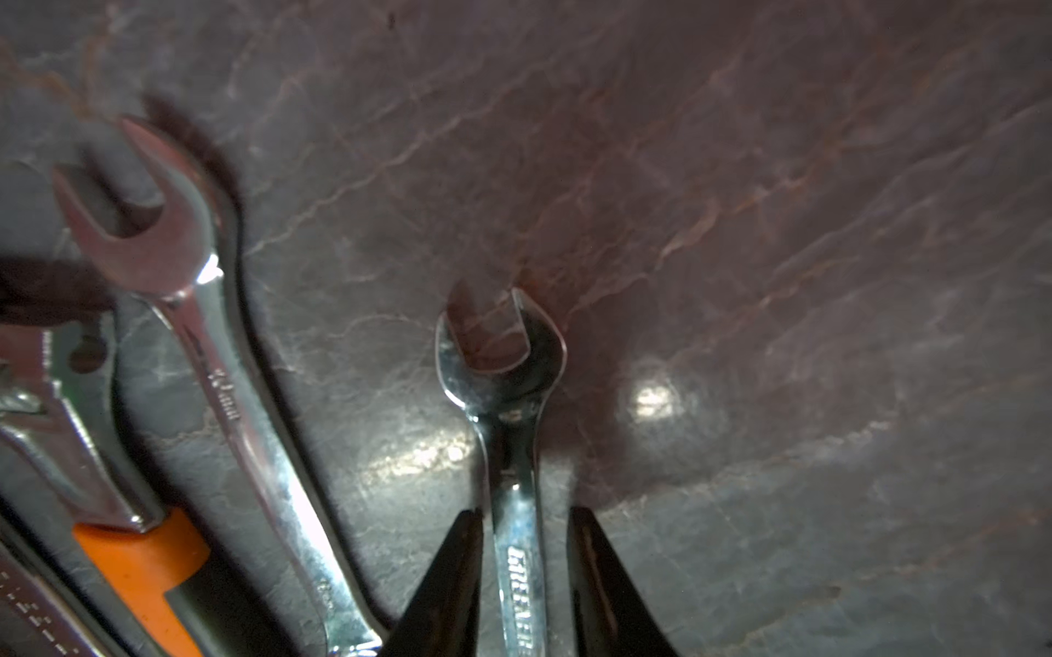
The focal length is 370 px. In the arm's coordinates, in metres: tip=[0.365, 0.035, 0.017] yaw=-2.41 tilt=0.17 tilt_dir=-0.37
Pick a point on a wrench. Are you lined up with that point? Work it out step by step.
Wrench: pixel (516, 433)
Where the gripper would land: (522, 520)
Error right in the image: about -0.002 m
Error up in the image: about 0.025 m
Image right, in the arm's axes = (cos(yaw), sin(yaw)) = (cos(-2.41), sin(-2.41)) = (-0.744, -0.668)
Image up, in the arm's axes = (-sin(yaw), cos(yaw)) = (0.668, -0.744)
Move = error right * image right + error up * image up = -0.002 * (-0.744, -0.668) + 0.025 * (0.668, -0.744) = (0.018, -0.017) m
New position = tip + move = (0.365, 0.035) + (0.018, -0.017) = (0.383, 0.018) m
Length of the move = sqrt(0.018^2 + (-0.017)^2) = 0.025 m
Lined up (within 0.02 m)? 0.025 >= 0.02, so no
